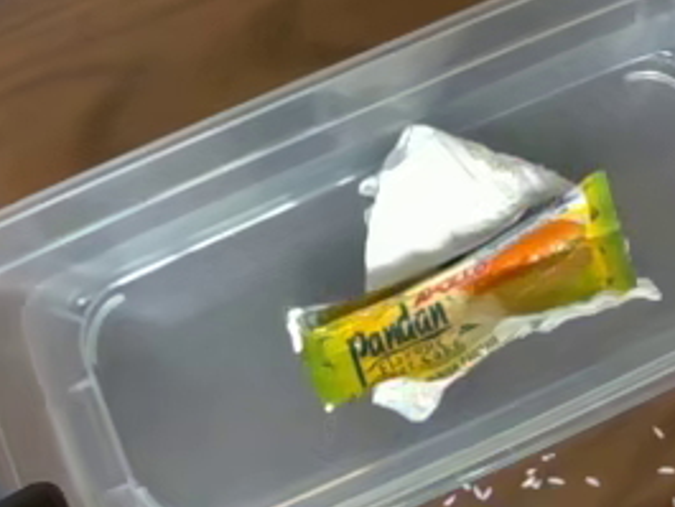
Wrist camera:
<question>Quick check: how far is the spot at pixel <171, 419> from the spot at pixel <447, 258>?
a: 0.138 m b: 0.063 m</question>
<answer>a</answer>
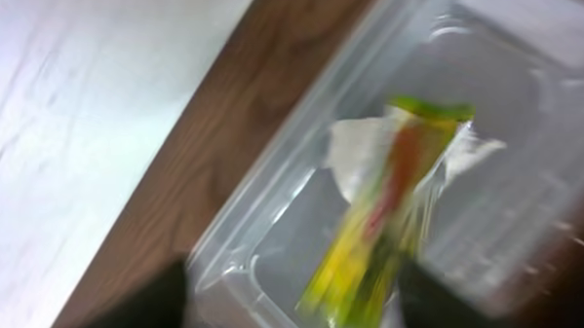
<question>Quick check: how far is the spot at pixel <137, 82> from the spot at pixel <529, 216>?
a: 0.681 m b: 0.326 m</question>
<answer>b</answer>
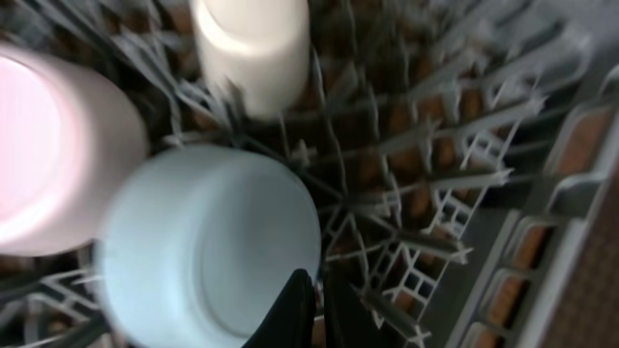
<question>Quick check: how far is the spot at pixel <533, 124> from the spot at pixel <548, 144>?
a: 0.034 m b: 0.065 m</question>
<answer>a</answer>
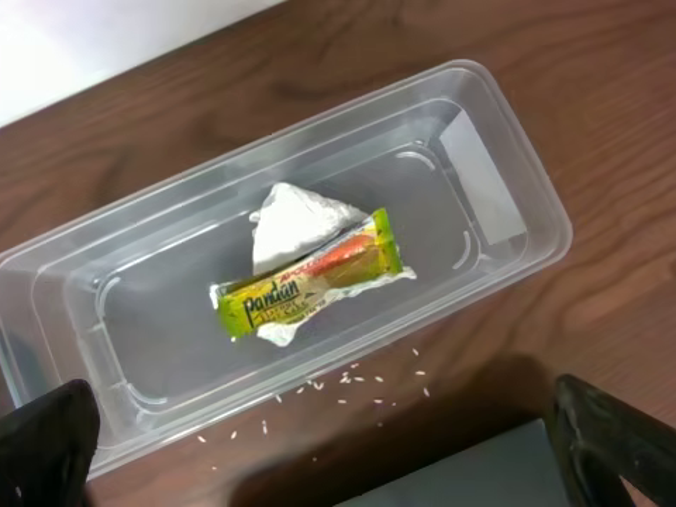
<question>Quick check: how far is the spot at pixel <578, 100> from the spot at pixel <506, 200>?
a: 0.054 m b: 0.034 m c: 0.136 m d: 0.085 m</question>
<answer>c</answer>
